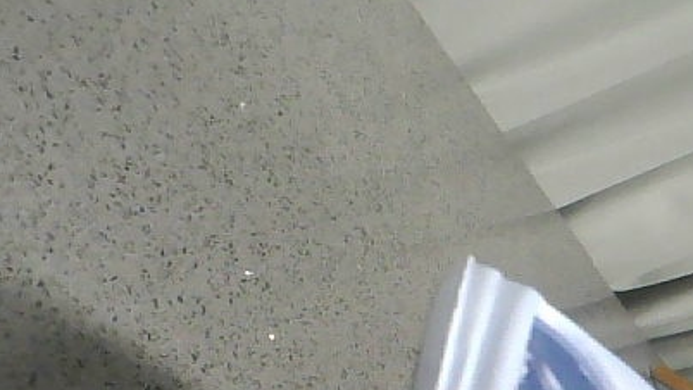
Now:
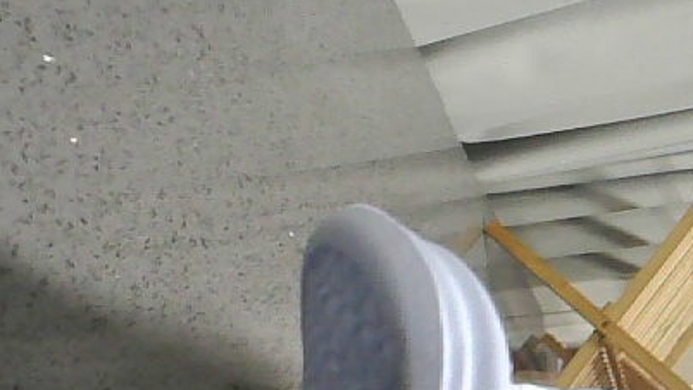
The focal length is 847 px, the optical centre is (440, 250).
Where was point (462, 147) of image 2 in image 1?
[616, 296]
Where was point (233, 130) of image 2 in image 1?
[398, 310]
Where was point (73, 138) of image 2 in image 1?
[271, 335]
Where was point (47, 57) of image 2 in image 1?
[247, 272]
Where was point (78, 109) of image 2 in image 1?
[273, 310]
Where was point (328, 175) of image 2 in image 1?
hidden
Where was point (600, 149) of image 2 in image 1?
out of view
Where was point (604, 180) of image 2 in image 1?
out of view
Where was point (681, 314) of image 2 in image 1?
out of view
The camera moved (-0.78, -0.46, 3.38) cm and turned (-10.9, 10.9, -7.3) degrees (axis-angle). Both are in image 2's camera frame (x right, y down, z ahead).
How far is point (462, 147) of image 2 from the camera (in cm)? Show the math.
Match in image 1: (616, 296)
Lens distortion: small
Without the rotation = (616, 296) rotated by (10.9, -10.9, 7.3) degrees = (456, 146)
Disparity in x = 456 - 462 = -6 px, too small to triangulate
Depth ≈ 95.1 cm
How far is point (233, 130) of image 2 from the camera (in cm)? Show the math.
Match in image 1: (398, 310)
Lens distortion: small
Without the rotation = (398, 310) rotated by (10.9, -10.9, 7.3) degrees = (235, 131)
Disparity in x = 235 - 233 = 2 px, too small to triangulate
Depth ≈ 40.7 cm
